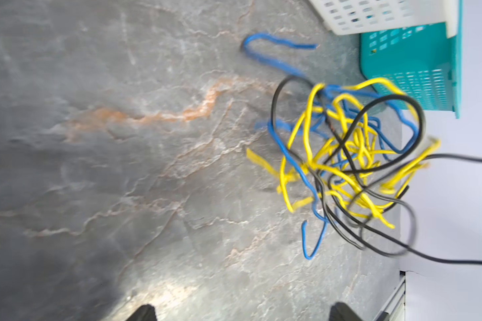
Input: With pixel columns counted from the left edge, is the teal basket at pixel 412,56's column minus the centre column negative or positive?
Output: positive
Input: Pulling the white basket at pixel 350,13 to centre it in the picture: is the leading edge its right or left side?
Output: left
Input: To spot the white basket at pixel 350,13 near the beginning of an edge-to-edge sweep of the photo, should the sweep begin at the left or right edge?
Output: right
